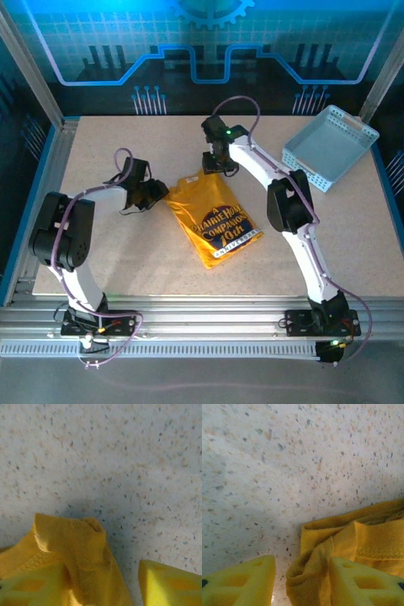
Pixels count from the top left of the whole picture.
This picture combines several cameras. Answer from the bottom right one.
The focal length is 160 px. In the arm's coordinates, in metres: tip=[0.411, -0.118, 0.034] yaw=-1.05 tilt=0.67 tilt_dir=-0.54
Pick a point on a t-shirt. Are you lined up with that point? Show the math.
T-shirt: pixel (310, 577)
Going straight down, the gripper lands at: (301, 565)
Offset right in the image: about 0.001 m
Offset up in the image: about -0.004 m
Image right, in the arm's axes = (cos(yaw), sin(yaw)) = (cos(-1.05), sin(-1.05)) = (0.498, -0.867)
Image up, in the arm's axes = (-sin(yaw), cos(yaw)) = (0.867, 0.498)
Move = offset right * image right + offset up * image up = 0.001 * (0.498, -0.867) + (-0.004) * (0.867, 0.498) = (-0.003, -0.003) m
New position = tip + move = (0.411, -0.118) + (-0.003, -0.003) = (0.408, -0.121) m
Distance to move = sqrt((-0.003)^2 + (-0.003)^2) = 0.004 m
Lined up (within 0.02 m)? 0.004 < 0.02, so yes
